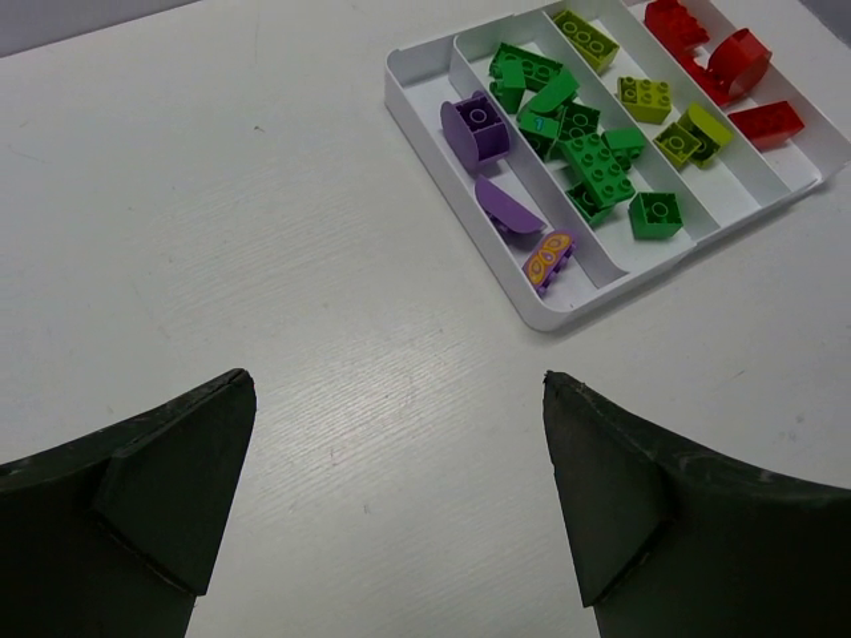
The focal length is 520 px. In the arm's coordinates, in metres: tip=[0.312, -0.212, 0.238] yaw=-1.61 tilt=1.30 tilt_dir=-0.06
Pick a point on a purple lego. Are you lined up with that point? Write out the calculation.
Purple lego: at (474, 126)
Where the gripper would land if lowered vertically: (380, 480)
Gap right in the image ~ 0.065 m
Gap up in the image ~ 0.271 m
Image right, in the arm's axes = (cos(yaw), sin(yaw)) = (cos(-1.61), sin(-1.61)) = (-0.039, -0.999)
Image up, in the arm's axes = (-sin(yaw), cos(yaw)) = (0.999, -0.039)
Move = gap right * image right + gap up * image up = 0.065 * (-0.039, -0.999) + 0.271 * (0.999, -0.039) = (0.268, -0.076) m
New position = tip + move = (0.312, -0.212) + (0.268, -0.076) = (0.580, -0.288) m
Distance to move = sqrt(0.268**2 + (-0.076)**2) = 0.279 m
Lined up (within 0.02 m)? 0.279 >= 0.02, so no
